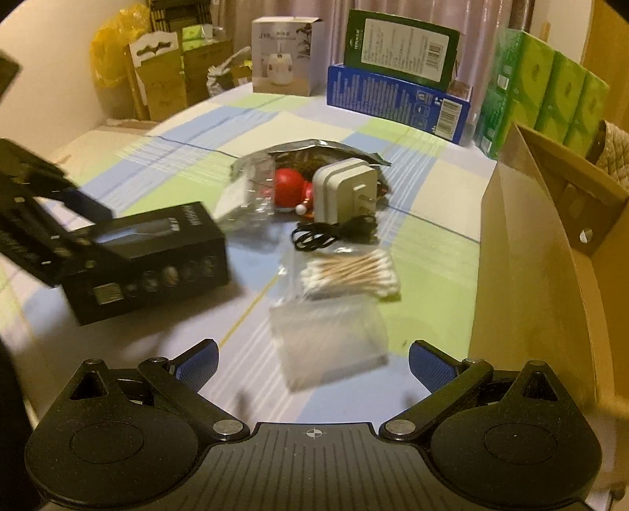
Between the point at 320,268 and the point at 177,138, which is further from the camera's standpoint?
the point at 177,138

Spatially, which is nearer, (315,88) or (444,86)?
(444,86)

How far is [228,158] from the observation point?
383 millimetres

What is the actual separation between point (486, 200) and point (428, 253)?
0.431ft

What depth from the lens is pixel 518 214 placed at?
18.5 cm

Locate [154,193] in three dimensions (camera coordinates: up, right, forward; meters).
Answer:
(0.102, -0.203, 0.328)

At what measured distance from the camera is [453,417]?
57mm

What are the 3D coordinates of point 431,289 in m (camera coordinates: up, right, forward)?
(-0.015, 0.107, 0.252)

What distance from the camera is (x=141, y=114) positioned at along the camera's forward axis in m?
1.13

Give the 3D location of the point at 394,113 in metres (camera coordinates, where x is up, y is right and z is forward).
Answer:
(0.304, 0.156, 0.490)

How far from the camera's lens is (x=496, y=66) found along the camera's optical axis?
14.18 inches

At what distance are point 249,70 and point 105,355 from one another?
3.778 feet

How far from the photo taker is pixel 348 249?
251 millimetres

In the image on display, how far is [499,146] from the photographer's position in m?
0.43

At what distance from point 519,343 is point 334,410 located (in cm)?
12.2

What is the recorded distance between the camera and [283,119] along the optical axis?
0.48 meters

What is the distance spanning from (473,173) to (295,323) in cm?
38.0

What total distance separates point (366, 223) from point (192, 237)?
0.16 meters

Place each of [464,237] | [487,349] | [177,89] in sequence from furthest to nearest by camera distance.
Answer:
[177,89], [464,237], [487,349]

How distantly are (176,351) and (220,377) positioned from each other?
0.137 feet

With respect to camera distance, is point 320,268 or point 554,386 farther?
point 320,268

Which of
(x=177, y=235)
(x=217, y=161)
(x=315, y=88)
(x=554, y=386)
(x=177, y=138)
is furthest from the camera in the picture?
(x=315, y=88)

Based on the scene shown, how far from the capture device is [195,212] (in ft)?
0.73
